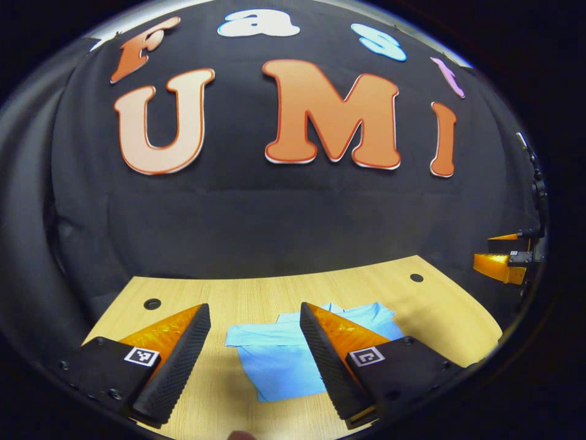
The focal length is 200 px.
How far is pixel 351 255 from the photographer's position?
62.1 cm

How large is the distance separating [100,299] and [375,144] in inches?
41.59

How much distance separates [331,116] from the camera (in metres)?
0.394

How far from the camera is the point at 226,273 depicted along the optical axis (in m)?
0.566

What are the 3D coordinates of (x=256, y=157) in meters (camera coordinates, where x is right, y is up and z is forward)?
(-0.077, 0.160, 0.415)

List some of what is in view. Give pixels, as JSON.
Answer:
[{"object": "desk", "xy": [431, 305]}]

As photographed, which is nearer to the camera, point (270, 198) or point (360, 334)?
point (360, 334)

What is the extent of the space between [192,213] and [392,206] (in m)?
0.574

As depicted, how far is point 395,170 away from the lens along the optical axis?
0.491 metres

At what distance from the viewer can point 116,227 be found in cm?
41.5

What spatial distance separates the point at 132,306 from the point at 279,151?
61.9 centimetres

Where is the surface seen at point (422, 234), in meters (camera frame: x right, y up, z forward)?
(0.522, -0.058, 0.649)

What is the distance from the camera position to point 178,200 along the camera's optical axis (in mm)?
425

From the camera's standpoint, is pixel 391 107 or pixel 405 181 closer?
pixel 391 107

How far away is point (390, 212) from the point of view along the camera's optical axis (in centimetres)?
55.7

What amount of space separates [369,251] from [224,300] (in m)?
0.493

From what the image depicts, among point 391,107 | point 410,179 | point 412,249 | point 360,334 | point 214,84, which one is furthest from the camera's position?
point 412,249

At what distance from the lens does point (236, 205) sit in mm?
461
